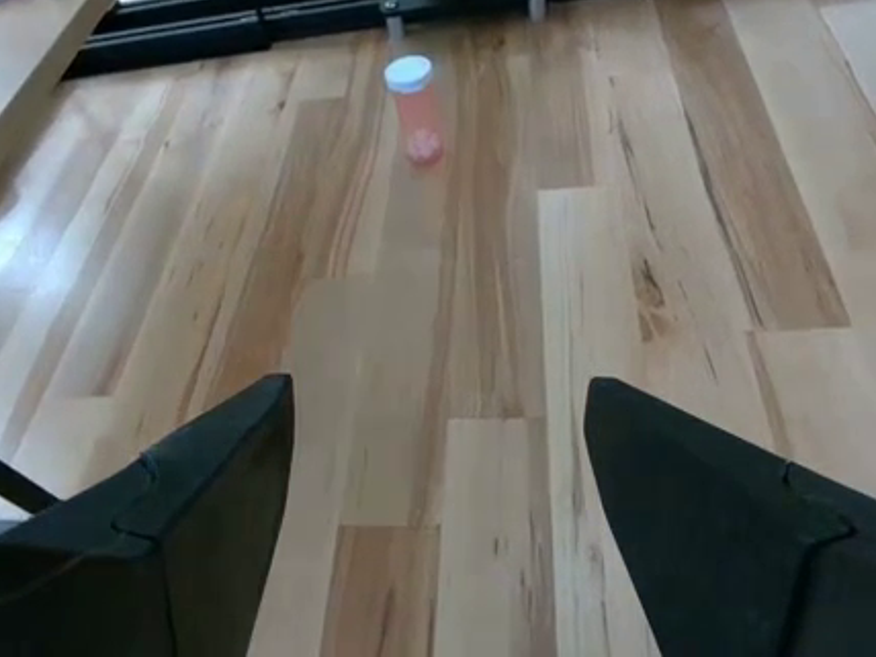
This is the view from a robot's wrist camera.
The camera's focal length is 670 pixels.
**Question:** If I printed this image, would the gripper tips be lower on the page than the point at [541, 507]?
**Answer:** No.

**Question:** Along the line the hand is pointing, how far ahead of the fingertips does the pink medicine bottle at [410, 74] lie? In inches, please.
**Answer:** The pink medicine bottle at [410, 74]: 11.4 inches.

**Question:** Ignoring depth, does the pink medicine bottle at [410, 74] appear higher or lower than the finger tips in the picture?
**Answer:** In the picture, the pink medicine bottle at [410, 74] appears higher than the finger tips.

